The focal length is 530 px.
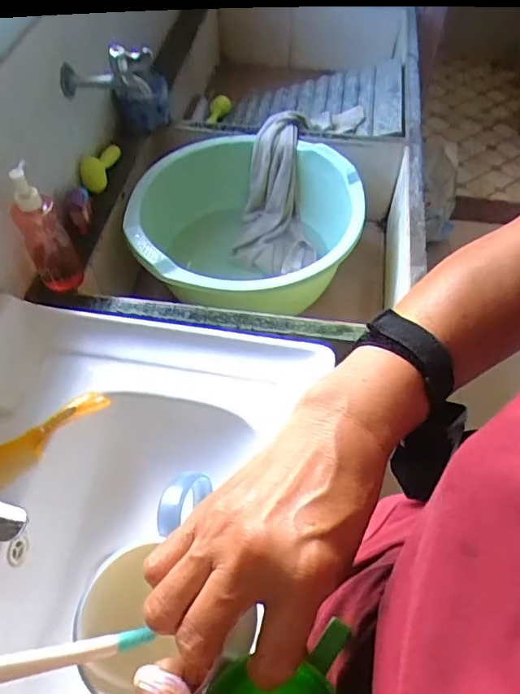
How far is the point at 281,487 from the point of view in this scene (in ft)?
0.829

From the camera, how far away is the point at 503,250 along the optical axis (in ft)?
1.103

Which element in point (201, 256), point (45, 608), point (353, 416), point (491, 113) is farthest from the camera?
point (491, 113)

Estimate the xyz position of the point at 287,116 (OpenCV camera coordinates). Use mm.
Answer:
(49, -413, 954)

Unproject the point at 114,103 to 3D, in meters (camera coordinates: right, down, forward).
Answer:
(-0.253, -0.421, 0.922)

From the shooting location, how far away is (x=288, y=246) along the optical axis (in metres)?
1.008

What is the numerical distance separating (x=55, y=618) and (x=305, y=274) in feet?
1.825

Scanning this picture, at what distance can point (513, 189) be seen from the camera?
2.017 metres

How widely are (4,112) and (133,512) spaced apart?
1.688ft

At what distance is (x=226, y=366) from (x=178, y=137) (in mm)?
530

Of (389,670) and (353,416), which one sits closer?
(389,670)

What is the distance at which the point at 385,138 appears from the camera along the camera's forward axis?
1041mm

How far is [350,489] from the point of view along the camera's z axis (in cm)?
25.6

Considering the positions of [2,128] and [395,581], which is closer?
[395,581]

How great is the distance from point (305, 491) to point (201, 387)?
44.5 centimetres

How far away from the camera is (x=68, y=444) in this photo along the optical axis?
642 millimetres

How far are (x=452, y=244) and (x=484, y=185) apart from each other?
16.11 inches

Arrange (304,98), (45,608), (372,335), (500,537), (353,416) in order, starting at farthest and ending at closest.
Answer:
(304,98) → (45,608) → (372,335) → (353,416) → (500,537)

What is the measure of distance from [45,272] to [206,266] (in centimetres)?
36.7

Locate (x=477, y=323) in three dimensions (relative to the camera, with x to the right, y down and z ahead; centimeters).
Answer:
(13.2, -1.5, 32.4)

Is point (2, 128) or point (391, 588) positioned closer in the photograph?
point (391, 588)

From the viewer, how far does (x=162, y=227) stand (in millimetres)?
1076

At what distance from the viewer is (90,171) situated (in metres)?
0.868
